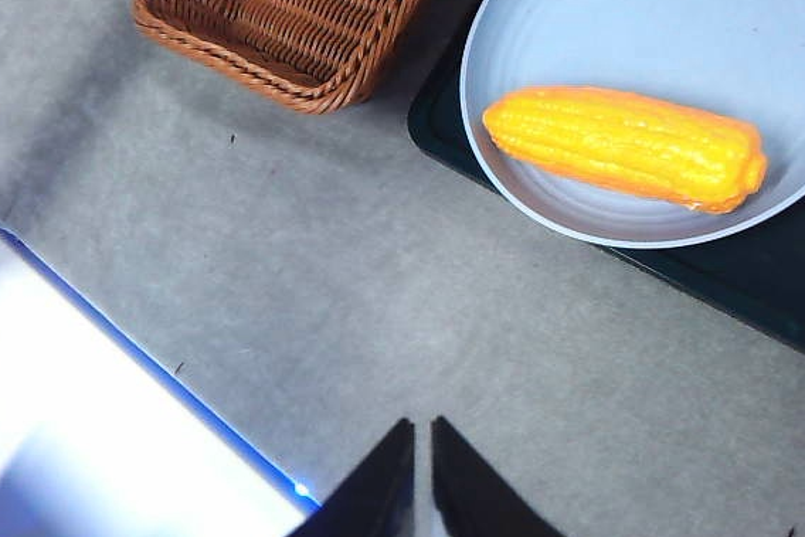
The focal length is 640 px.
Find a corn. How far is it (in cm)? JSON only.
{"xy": [624, 142], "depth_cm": 29.5}
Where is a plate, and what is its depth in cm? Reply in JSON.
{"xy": [737, 30], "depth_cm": 32.6}
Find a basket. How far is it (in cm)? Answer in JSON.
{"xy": [302, 21], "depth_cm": 42.8}
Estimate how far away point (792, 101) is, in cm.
30.9
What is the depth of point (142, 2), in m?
0.412
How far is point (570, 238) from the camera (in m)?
0.339
